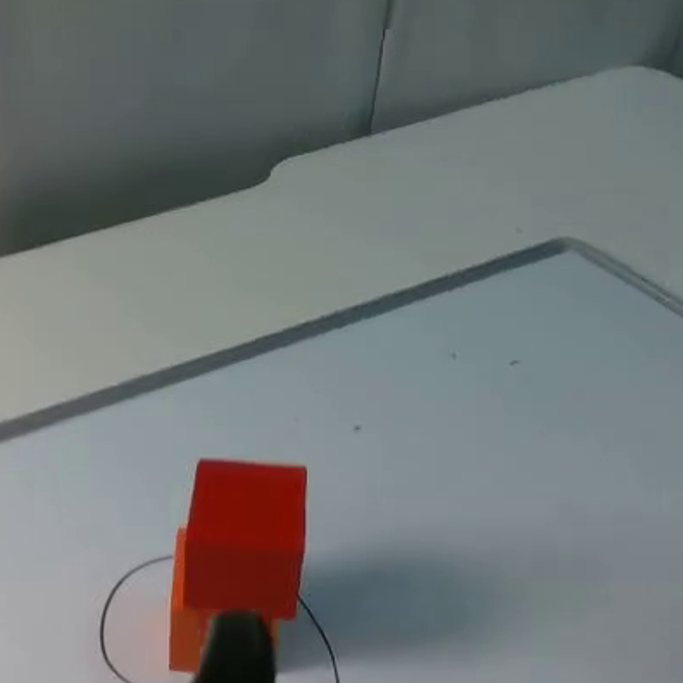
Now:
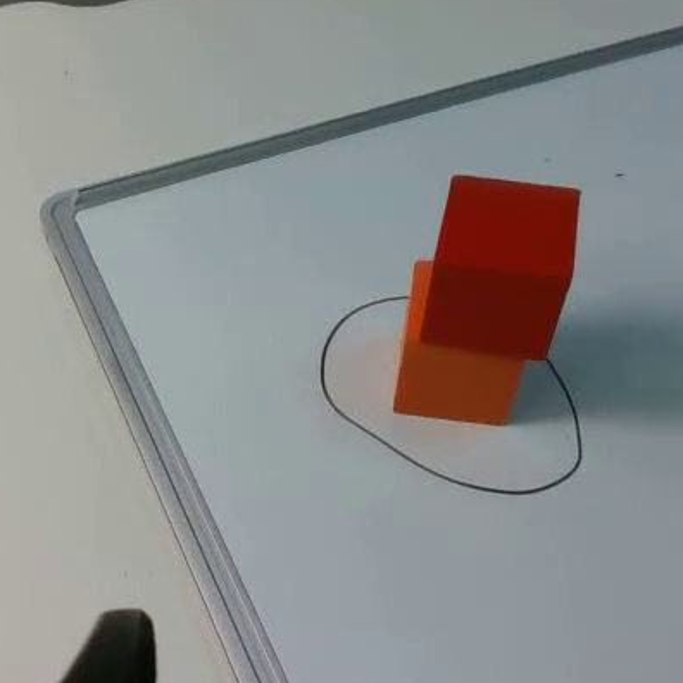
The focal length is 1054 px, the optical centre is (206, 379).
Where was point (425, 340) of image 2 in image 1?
[187, 605]
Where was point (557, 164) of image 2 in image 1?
[305, 420]
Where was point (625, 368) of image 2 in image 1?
[372, 609]
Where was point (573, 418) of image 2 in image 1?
[332, 663]
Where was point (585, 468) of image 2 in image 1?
out of view
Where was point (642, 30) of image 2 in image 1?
[369, 296]
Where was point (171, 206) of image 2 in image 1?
out of view
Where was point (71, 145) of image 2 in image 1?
out of view
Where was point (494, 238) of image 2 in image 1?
[236, 513]
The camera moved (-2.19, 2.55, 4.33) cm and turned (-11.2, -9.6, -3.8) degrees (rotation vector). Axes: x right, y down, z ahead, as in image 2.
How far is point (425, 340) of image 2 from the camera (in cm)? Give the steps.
Same point in image 1: (187, 605)
Lens distortion: small
With the camera's turn undone = (187, 605) rotated by (11.2, 9.6, 3.8) degrees = (356, 401)
Disparity in x = 356 - 425 = -69 px
Pixels from centre = 356 - 206 = 150 px
Depth = (focal length * move right - pixels from centre * move ahead) / disparity = (1054 * (-2.19) - 150 * 4.33) / (-69) = (-2308.26 - 649.5) / (-69) = -2957.76 / (-69) = 42.9 cm
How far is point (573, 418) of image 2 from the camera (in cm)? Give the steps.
Same point in image 1: (332, 663)
Lens distortion: small
With the camera's turn undone = (332, 663) rotated by (11.2, 9.6, 3.8) degrees = (497, 469)
Disparity in x = 497 - 573 = -76 px
Pixels from centre = 497 - 206 = 291 px
Depth = (focal length * move right - pixels from centre * move ahead) / disparity = (1054 * (-2.19) - 291 * 4.33) / (-76) = (-2308.26 - 1260.03) / (-76) = -3568.29 / (-76) = 47.0 cm
